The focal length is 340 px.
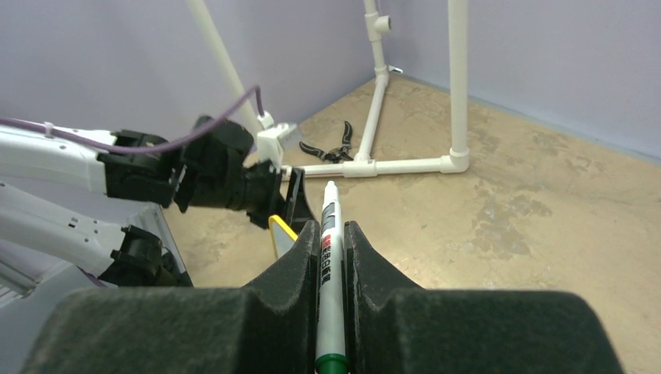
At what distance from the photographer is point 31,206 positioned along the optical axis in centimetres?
42.3

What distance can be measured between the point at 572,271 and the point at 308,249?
47.5 cm

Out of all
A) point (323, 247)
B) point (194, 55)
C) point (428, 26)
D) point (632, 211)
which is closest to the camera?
point (323, 247)

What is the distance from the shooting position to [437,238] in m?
0.54

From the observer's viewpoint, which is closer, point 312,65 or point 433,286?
point 433,286

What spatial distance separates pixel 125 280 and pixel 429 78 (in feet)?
2.64

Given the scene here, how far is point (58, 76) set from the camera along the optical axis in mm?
597

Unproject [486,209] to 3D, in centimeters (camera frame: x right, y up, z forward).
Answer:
(24.8, -2.9, 55.8)

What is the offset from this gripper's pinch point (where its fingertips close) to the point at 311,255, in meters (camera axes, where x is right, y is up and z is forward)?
(-0.007, 0.004, -0.031)

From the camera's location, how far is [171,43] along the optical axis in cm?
66.9

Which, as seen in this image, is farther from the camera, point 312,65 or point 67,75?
point 312,65

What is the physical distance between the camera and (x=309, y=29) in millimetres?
813

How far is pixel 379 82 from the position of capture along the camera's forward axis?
2.898ft

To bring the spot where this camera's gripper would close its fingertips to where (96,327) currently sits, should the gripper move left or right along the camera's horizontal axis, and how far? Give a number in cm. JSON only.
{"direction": "left", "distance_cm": 2.1}

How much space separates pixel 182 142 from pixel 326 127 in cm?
52.0

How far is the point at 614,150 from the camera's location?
0.57 m

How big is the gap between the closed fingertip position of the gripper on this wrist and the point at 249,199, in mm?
318

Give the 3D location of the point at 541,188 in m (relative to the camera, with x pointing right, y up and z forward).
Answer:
(0.340, 0.006, 0.558)

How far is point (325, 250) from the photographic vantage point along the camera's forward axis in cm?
12.6

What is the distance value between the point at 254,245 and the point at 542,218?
49.1 cm

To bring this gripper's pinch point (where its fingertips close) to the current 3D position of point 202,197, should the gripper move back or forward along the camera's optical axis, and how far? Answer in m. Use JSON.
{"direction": "forward", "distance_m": 0.248}

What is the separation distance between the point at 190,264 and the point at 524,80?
754mm

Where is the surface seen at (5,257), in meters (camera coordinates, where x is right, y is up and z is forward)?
(-0.673, -0.134, 0.681)

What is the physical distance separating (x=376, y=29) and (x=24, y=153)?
72.0cm

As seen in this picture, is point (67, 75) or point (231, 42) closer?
point (67, 75)

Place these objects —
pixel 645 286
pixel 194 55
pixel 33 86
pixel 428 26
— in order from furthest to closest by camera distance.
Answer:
1. pixel 428 26
2. pixel 194 55
3. pixel 33 86
4. pixel 645 286

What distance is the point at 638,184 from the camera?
518 millimetres
